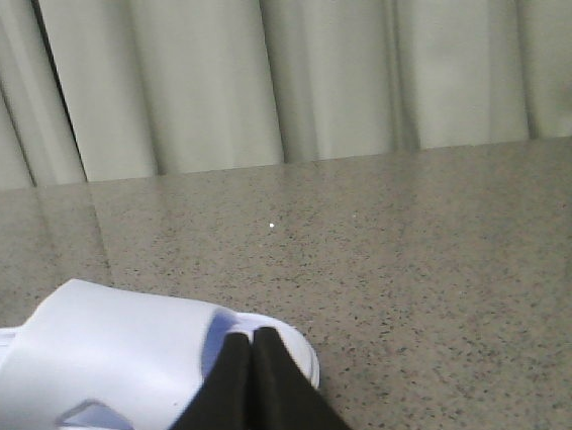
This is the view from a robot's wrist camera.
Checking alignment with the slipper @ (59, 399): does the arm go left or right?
Left
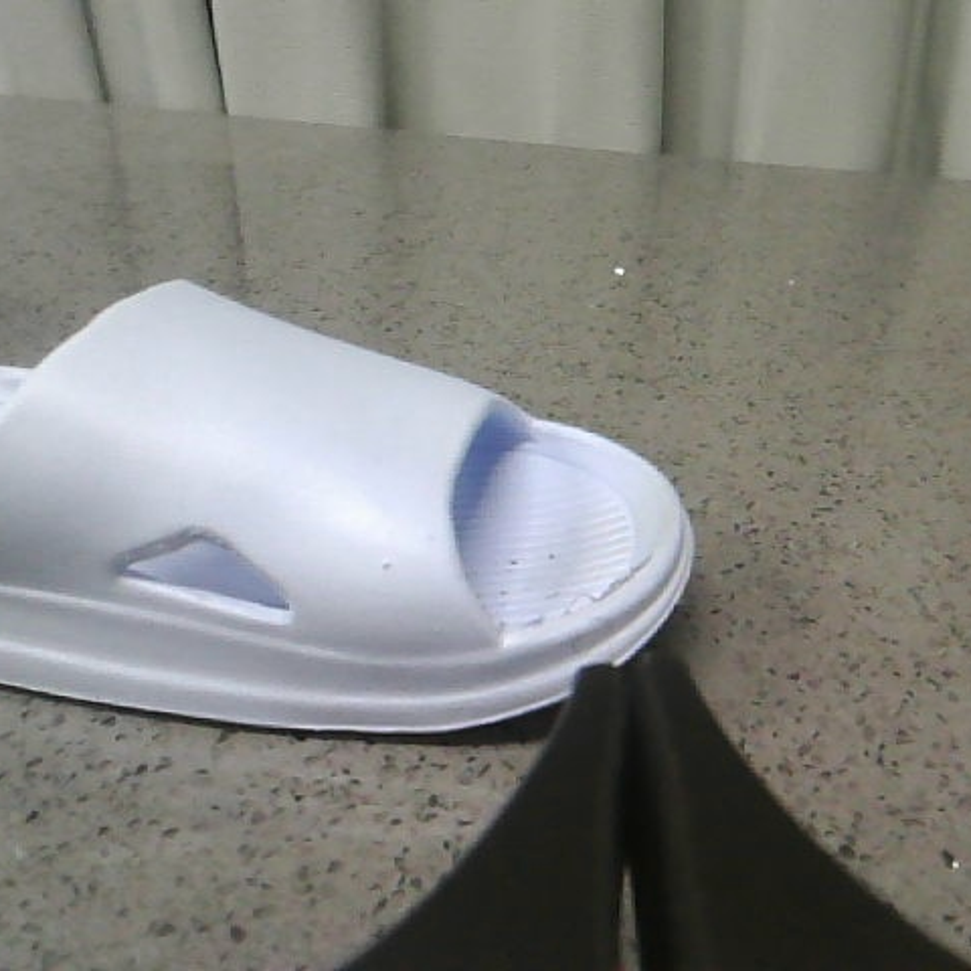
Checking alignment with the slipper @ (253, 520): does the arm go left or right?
Left
